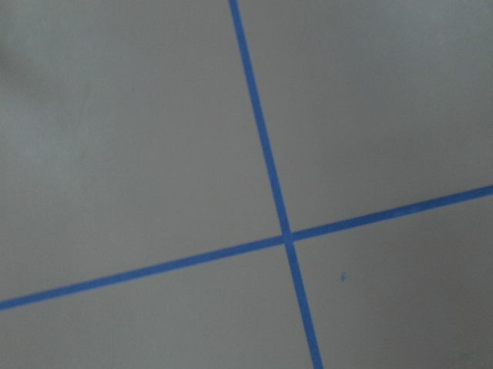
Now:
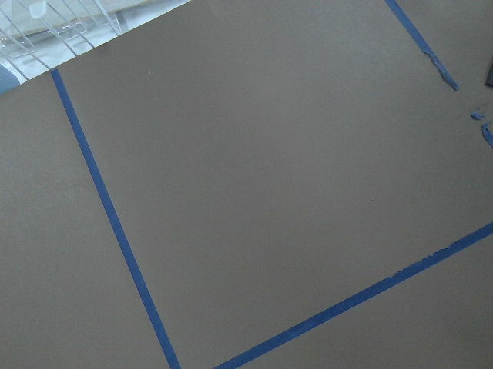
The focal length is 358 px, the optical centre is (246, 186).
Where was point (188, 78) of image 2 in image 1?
out of view
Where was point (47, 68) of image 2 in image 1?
out of view
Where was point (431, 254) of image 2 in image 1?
out of view
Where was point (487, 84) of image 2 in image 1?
out of view
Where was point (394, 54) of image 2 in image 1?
out of view
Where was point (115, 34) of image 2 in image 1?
out of view
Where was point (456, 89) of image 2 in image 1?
out of view
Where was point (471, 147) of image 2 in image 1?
out of view
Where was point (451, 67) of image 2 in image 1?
out of view
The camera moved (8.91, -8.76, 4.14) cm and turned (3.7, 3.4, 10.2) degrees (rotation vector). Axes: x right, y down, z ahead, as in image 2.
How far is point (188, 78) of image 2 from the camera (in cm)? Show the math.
In image 1: out of view, so can't triangulate
Estimated depth ≈ 42.9 cm
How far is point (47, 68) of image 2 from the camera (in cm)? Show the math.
In image 1: out of view, so can't triangulate
Estimated depth ≈ 51.0 cm
